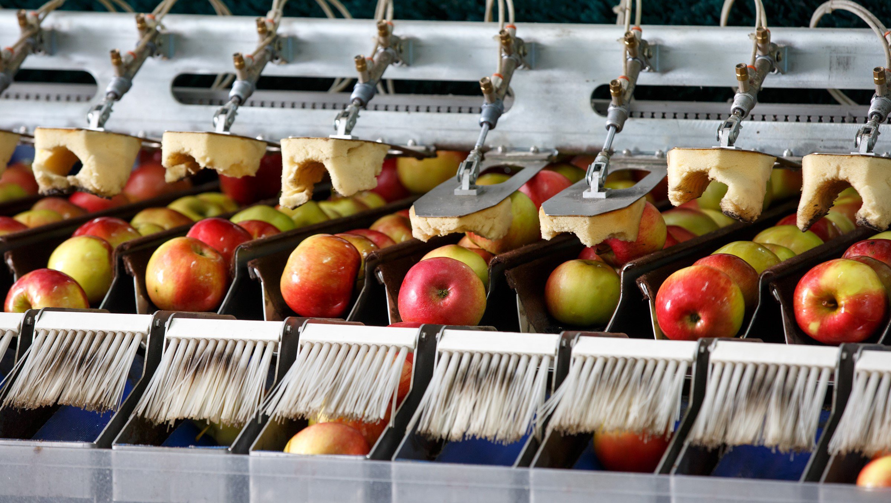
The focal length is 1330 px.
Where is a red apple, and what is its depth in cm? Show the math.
Position in the image: (699, 304)
Endpoints: (656, 305), (745, 304)
Size in the image = sqrt((745 - 656)^2 + (305 - 304)^2) = 89 px
Actual size ≈ 7.6 cm
Distance = focal length * actual size / size in the image = 1330 * 7.6 / 89 = 113.6 cm
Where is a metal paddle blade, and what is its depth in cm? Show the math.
Position in the image: (484, 194)
Endpoints: (418, 215), (555, 154)
Size in the image = sqrt((555 - 418)^2 + (215 - 154)^2) = 150 px
Actual size ≈ 13.8 cm
Distance = focal length * actual size / size in the image = 1330 * 13.8 / 150 = 122.4 cm
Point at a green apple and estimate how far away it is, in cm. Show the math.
Position in the image: (583, 292)
Endpoints: (544, 296), (619, 290)
Size in the image = sqrt((619 - 544)^2 + (296 - 290)^2) = 75 px
Actual size ≈ 7.0 cm
Distance = focal length * actual size / size in the image = 1330 * 7.0 / 75 = 124.1 cm
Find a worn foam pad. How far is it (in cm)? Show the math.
Position in the image: (724, 171)
Endpoints: (668, 168), (766, 185)
Size in the image = sqrt((766 - 668)^2 + (185 - 168)^2) = 99 px
Actual size ≈ 8.5 cm
Distance = focal length * actual size / size in the image = 1330 * 8.5 / 99 = 114.2 cm
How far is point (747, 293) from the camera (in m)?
1.173
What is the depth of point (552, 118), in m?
1.400
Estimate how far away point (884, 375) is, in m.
0.968
